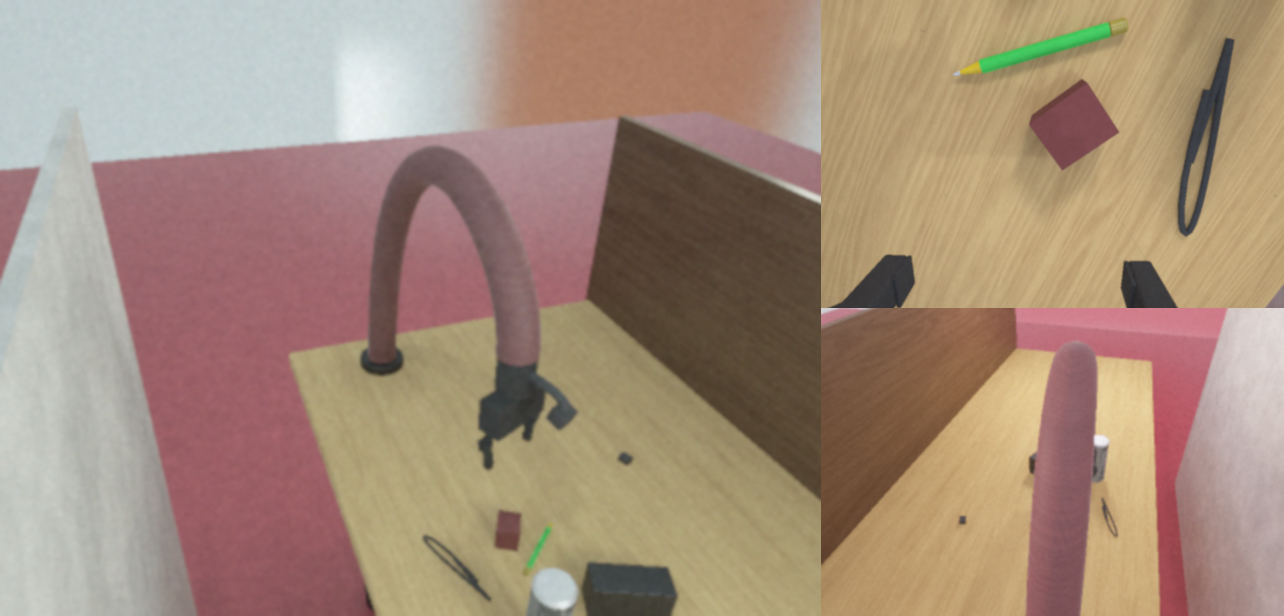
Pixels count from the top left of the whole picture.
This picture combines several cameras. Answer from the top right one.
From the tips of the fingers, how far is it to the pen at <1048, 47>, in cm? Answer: Roughly 14.8 centimetres.
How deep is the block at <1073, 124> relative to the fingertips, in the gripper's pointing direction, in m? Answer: It's 0.097 metres.
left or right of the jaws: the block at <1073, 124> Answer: The answer is right.
